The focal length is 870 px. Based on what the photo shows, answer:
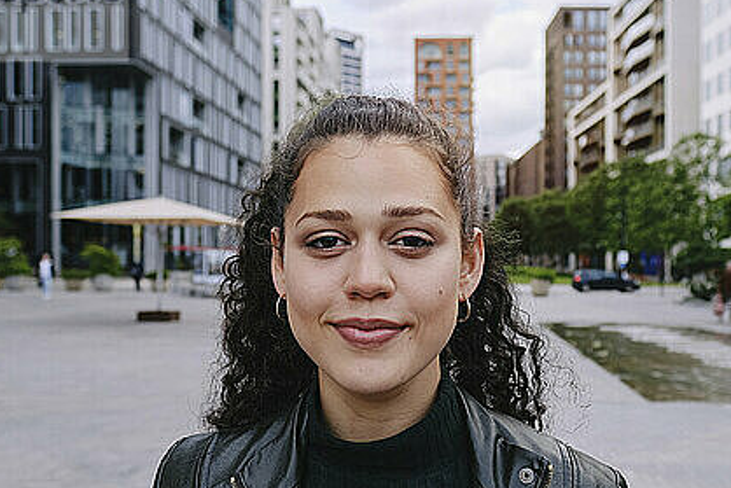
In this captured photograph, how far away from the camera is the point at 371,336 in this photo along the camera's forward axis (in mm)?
1461

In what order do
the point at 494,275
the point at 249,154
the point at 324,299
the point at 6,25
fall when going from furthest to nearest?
the point at 249,154 → the point at 6,25 → the point at 494,275 → the point at 324,299

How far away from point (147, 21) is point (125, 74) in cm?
342

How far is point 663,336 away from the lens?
19.3 metres

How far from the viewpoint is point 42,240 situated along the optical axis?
52589 millimetres

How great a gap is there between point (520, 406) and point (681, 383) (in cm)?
1055

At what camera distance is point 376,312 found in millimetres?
1465

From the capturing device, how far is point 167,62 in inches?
2224

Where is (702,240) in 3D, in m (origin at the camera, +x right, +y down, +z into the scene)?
(14.31, -0.15, 36.84)

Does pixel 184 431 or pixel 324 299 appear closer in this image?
pixel 324 299

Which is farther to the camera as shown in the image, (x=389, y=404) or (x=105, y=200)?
(x=105, y=200)

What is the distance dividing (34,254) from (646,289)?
37.3 m

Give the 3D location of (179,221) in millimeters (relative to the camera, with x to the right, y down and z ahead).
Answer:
(-4769, -575, 22614)

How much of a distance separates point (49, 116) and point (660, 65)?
48613 millimetres

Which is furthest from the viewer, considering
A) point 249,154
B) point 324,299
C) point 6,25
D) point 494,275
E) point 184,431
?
point 249,154

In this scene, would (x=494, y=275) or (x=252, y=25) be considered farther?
(x=252, y=25)

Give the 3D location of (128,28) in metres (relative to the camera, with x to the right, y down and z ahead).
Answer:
(-13.64, -12.36, 51.42)

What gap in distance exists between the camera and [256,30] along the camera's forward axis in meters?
81.2

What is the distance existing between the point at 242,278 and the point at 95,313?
959 inches

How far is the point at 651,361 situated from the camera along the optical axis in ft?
47.3

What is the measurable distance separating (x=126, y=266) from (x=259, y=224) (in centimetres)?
5233

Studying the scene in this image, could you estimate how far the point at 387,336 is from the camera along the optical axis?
4.82 ft

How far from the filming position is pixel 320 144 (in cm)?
158
